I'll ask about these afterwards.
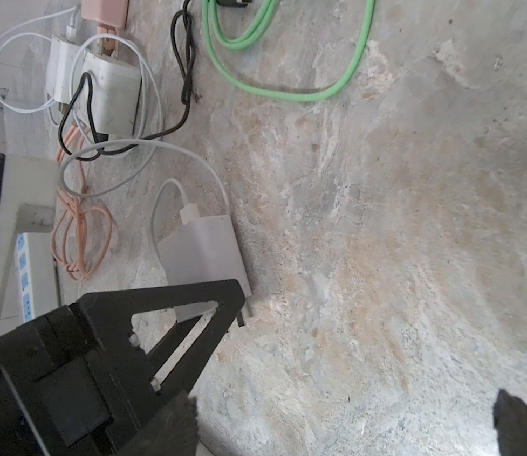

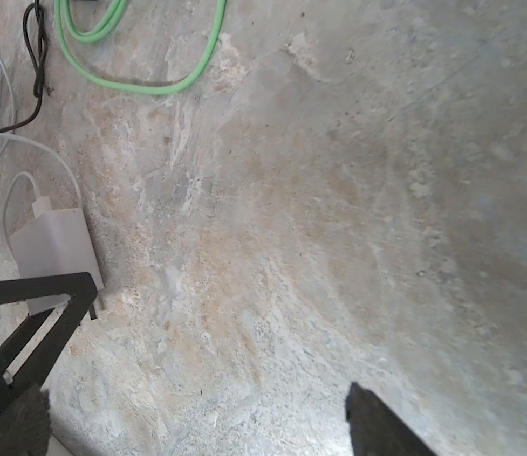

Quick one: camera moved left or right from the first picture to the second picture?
Right.
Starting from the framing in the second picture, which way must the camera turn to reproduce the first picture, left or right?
Left.
